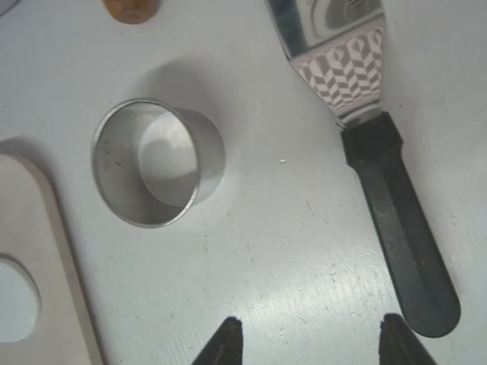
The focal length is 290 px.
Is the pointing axis of your fingers within 2cm of the black-handled metal spatula at (395, 204)? Write 1 for yes and 0 for no.
0

How far forward must the end effector still travel before its fingertips come level with the black-handled metal spatula at (395, 204)? Use a full sentence.
Along the tool axis, the black-handled metal spatula at (395, 204) sits beyond the tool tip by 6.6cm.

